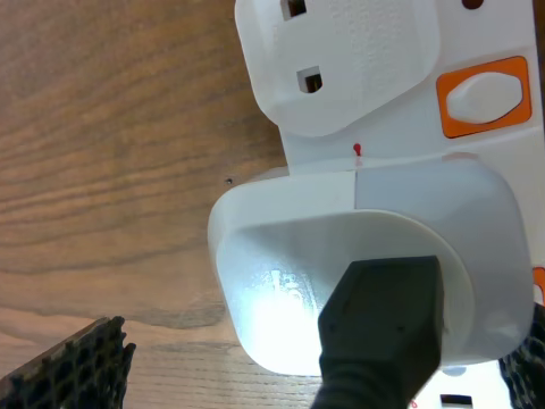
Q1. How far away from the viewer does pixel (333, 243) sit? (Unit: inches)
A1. 2.8

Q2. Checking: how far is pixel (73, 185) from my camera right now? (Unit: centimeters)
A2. 17.6

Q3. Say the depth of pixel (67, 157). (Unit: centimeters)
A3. 17.2

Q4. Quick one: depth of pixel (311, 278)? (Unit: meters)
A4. 0.075

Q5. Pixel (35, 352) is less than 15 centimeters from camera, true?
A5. No.

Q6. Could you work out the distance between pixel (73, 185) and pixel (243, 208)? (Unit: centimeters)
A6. 12.9

